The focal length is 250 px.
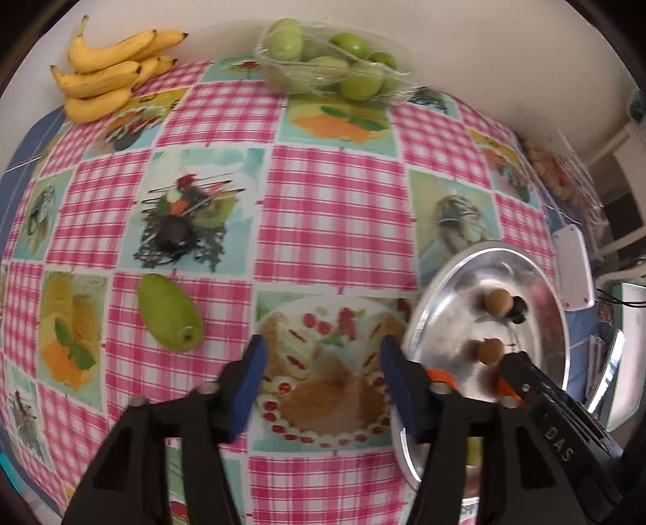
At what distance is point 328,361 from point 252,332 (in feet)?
0.179

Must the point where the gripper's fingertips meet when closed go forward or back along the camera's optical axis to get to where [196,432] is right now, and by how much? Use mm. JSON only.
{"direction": "back", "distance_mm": 78}

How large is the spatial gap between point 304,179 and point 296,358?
13.8 cm

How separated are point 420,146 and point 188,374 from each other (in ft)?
0.975

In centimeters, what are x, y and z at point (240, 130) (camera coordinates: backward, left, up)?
(-19.6, 7.7, 13.9)

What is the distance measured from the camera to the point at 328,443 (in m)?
0.147

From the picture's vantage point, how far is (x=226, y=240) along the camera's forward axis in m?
0.172

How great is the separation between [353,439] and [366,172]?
0.217m

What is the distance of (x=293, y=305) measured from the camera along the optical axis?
0.551ft

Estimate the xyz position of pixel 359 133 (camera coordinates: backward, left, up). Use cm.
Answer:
(-21.4, -3.8, 14.3)

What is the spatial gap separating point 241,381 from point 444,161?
0.272 meters

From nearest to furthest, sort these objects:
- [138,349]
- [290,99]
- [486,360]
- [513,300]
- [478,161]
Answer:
[138,349] < [486,360] < [513,300] < [290,99] < [478,161]

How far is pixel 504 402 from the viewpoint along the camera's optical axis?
0.061 meters

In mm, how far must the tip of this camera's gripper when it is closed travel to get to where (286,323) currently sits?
41

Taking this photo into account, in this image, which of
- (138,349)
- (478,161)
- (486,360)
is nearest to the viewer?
(138,349)

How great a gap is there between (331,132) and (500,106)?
34.3 centimetres

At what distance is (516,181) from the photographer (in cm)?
24.8

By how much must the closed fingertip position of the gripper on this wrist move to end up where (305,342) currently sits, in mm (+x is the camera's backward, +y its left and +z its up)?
(-33, 11, -9)

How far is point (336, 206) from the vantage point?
0.191 metres

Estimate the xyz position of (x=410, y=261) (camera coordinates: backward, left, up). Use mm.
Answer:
(-190, -71, 13)

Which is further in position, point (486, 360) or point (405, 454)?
point (486, 360)

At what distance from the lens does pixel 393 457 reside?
0.149 m

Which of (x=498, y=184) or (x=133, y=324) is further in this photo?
(x=498, y=184)

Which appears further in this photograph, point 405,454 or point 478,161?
point 478,161

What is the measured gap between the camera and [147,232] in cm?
16.3

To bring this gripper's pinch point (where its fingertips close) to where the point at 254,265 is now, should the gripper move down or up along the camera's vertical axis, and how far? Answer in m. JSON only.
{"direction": "up", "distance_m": 0.044}

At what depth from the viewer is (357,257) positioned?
183mm
